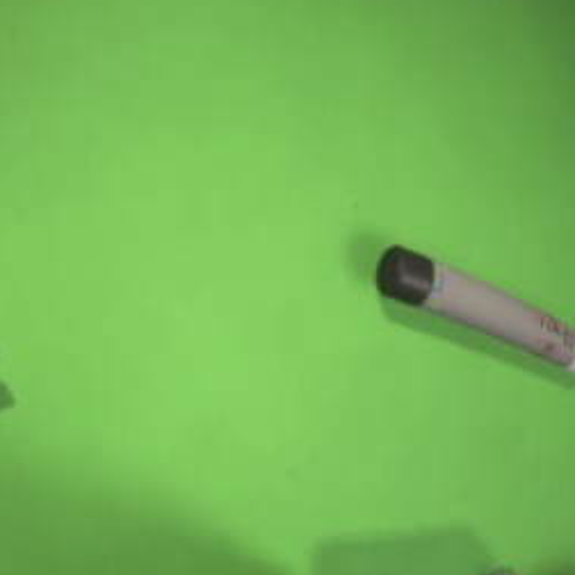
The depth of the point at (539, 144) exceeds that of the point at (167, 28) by 2.8 centimeters.
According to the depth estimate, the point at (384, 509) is 12.7 centimeters from the camera.
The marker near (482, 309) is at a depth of 10.8 centimeters.
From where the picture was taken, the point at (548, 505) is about 14.9 centimeters away.
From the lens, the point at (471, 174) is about 11.8 centimeters away.
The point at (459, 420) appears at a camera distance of 12.8 centimeters.
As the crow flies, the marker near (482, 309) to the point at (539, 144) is 6.4 centimeters.
